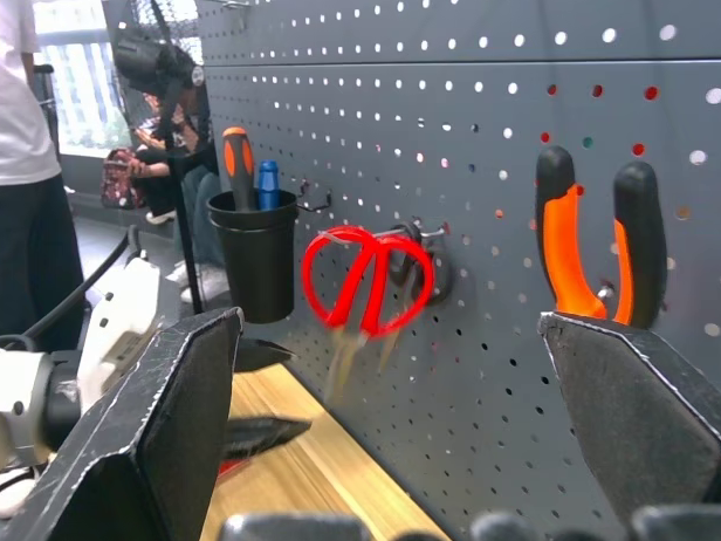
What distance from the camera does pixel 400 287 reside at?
1.189 feet

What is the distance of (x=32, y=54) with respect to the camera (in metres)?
0.960

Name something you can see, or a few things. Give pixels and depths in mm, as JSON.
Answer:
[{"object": "person", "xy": [23, 168], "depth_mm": 952}]

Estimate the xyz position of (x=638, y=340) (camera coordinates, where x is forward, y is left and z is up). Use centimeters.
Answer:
(7.9, -4.8, -1.2)

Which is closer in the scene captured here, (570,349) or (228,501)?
(570,349)

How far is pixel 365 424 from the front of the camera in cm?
50.0

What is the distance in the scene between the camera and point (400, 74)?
31.4cm

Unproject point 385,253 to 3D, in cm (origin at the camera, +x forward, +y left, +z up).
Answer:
(30.0, -1.6, 1.1)

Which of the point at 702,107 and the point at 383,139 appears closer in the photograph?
the point at 702,107

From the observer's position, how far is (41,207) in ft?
3.195

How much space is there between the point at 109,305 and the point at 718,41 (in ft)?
0.990

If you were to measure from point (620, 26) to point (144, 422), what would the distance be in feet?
0.769

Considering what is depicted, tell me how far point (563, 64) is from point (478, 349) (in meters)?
0.183

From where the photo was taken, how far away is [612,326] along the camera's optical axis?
8.6 cm

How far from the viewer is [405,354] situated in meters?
0.399

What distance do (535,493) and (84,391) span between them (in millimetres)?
294

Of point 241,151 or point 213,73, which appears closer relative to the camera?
point 241,151

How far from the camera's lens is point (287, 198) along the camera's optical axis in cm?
41.5
